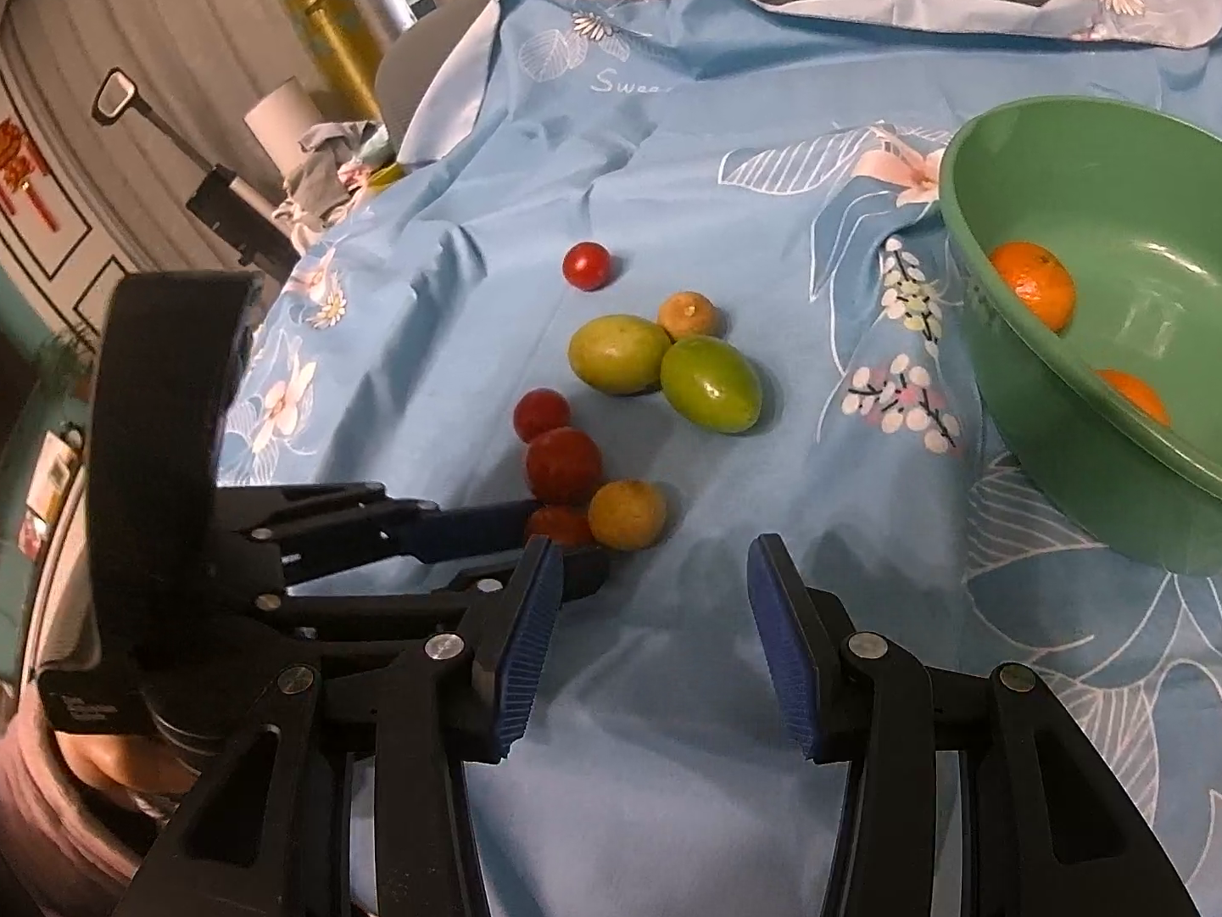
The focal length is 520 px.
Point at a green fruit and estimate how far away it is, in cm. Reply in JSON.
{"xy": [708, 380], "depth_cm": 18.3}
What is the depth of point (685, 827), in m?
0.113
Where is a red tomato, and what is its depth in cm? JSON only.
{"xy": [562, 461], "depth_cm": 19.0}
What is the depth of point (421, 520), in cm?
16.0
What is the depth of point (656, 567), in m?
0.173
